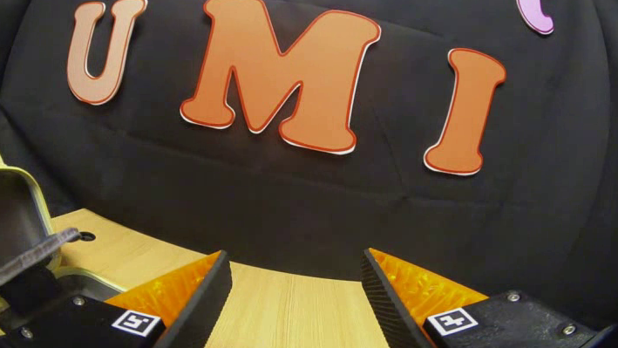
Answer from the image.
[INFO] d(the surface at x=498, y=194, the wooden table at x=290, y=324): 56.1cm.
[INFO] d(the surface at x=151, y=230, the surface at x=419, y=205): 64.4cm.
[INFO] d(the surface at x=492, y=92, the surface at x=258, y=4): 54.5cm.
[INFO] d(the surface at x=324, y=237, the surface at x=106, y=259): 50.4cm.
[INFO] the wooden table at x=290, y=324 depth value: 48.4cm.
